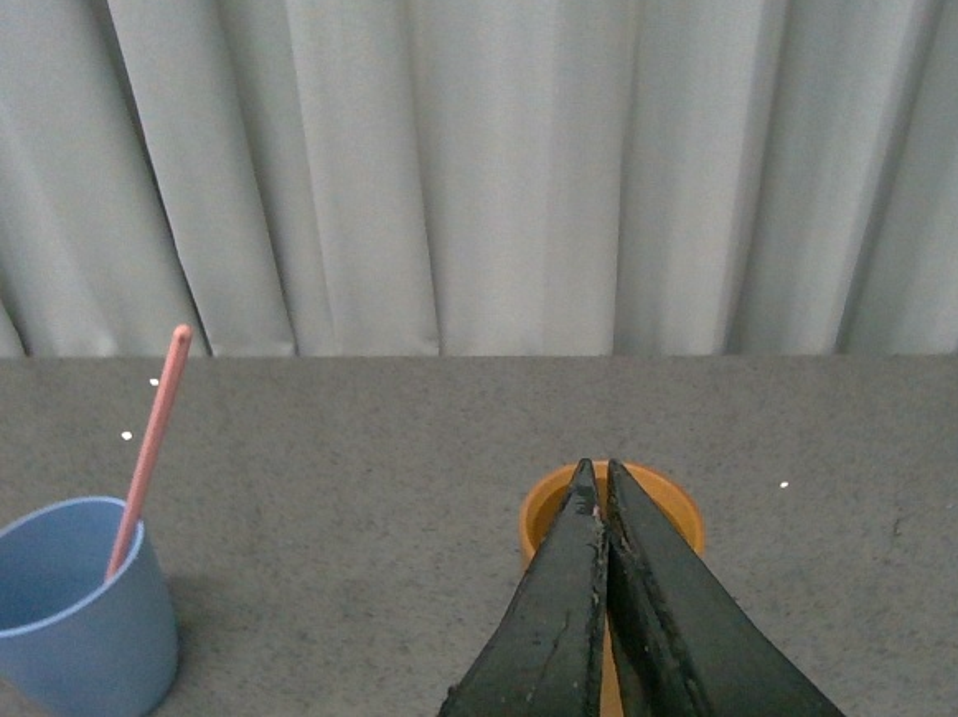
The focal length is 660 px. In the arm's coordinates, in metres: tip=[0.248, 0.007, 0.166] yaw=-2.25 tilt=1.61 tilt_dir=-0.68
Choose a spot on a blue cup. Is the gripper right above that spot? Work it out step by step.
Blue cup: pixel (86, 642)
Where the gripper would land: below the picture
Offset right in the picture ≈ -0.216 m
Offset up in the picture ≈ 0.116 m
Picture right, in the arm's axes = (cos(yaw), sin(yaw)) = (cos(-2.25), sin(-2.25)) = (-0.628, -0.778)
Picture up, in the arm's axes = (-sin(yaw), cos(yaw)) = (0.778, -0.628)
Move = offset right × picture right + offset up × picture up = -0.216 × (-0.628, -0.778) + 0.116 × (0.778, -0.628) = (0.226, 0.095) m
Target = tip + move = (0.248, 0.007) + (0.226, 0.095) = (0.474, 0.102) m
Distance to move = √(0.226² + 0.095²) = 0.245 m
Lined up (within 0.02 m)? 0.245 ≥ 0.02, so no
